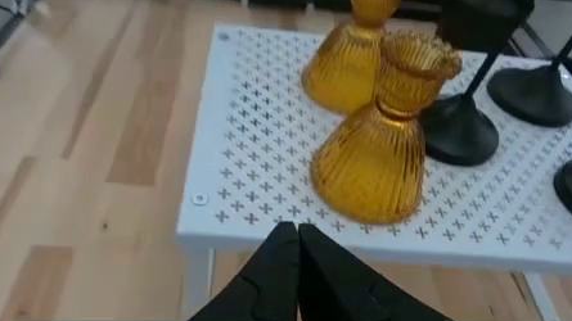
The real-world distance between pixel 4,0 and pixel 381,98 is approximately 0.634m.
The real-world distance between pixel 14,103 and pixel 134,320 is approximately 0.299m.
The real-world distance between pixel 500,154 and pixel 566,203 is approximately 0.049m.
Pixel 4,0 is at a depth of 0.595m.
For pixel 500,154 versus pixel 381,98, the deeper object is pixel 500,154.
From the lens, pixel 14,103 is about 0.449m away.
